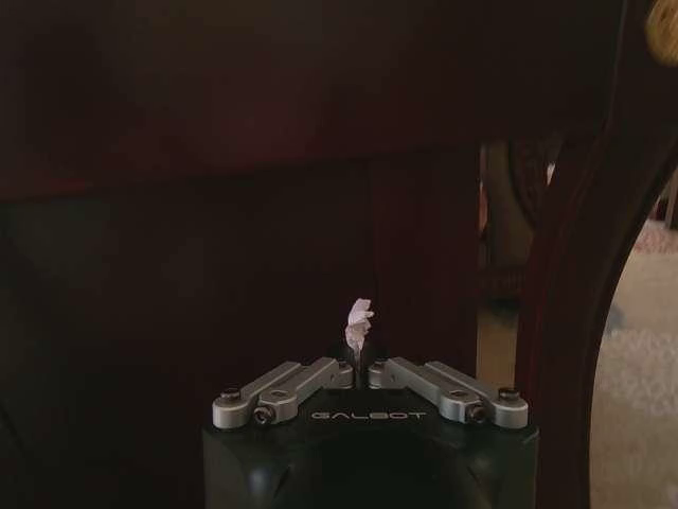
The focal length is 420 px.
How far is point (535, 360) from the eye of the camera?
39.7 centimetres

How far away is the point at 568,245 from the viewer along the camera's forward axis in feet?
1.122

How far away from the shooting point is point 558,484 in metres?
0.436

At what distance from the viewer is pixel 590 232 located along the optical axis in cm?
33.6

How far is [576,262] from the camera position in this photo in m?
0.351

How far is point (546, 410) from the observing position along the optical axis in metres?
0.416

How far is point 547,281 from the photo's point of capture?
0.363 metres

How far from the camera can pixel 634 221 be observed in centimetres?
33.1
